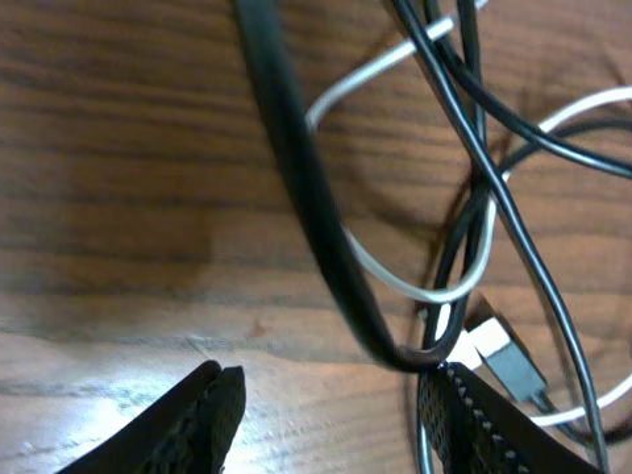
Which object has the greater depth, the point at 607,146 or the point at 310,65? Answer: the point at 607,146
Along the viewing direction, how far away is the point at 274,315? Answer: roughly 13.0 centimetres
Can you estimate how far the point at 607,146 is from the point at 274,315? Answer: roughly 15.2 centimetres
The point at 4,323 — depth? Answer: roughly 10.6 centimetres
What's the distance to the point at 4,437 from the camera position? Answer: roughly 10.9 centimetres
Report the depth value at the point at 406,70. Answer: roughly 13.5 centimetres
